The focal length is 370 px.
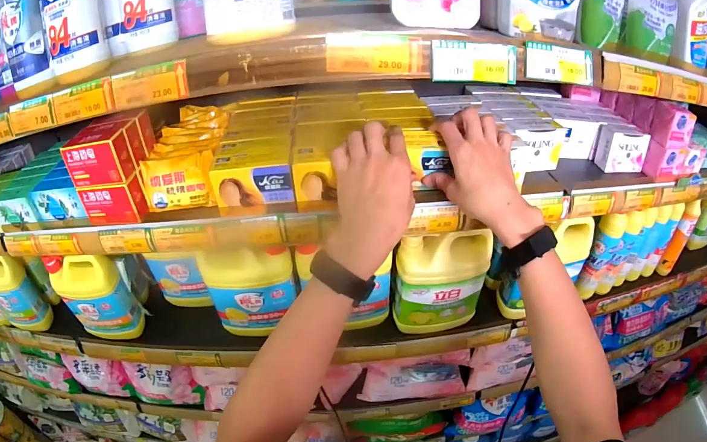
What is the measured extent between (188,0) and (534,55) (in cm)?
43.5

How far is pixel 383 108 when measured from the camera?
52.1cm

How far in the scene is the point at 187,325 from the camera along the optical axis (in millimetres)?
754

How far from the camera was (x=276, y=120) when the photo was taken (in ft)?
1.610

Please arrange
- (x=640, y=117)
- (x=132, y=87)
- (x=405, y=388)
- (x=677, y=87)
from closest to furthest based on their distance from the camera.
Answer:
(x=132, y=87)
(x=677, y=87)
(x=640, y=117)
(x=405, y=388)

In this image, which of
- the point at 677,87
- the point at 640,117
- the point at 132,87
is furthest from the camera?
the point at 640,117

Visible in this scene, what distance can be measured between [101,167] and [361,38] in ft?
1.112

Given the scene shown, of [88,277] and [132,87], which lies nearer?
[132,87]

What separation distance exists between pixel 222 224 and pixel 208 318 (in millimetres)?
481

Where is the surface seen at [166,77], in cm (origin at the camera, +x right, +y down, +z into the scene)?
(-18.2, -13.8, 30.8)

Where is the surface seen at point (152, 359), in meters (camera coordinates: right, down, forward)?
(-0.392, 0.275, 0.613)

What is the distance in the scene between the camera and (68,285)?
0.495 metres

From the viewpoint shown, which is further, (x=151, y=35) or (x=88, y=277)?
(x=88, y=277)

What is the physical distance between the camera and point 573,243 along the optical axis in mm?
553

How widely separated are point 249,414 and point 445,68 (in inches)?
14.42

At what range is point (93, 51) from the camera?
30.2cm

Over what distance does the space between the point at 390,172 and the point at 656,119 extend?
486 millimetres

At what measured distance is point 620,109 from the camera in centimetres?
52.7

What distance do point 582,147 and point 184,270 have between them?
71.4 cm

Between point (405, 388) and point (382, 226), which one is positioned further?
point (405, 388)

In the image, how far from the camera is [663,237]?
60.3 cm

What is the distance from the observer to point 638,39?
0.352 meters

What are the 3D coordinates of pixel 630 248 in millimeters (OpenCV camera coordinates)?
(562, 62, 595)
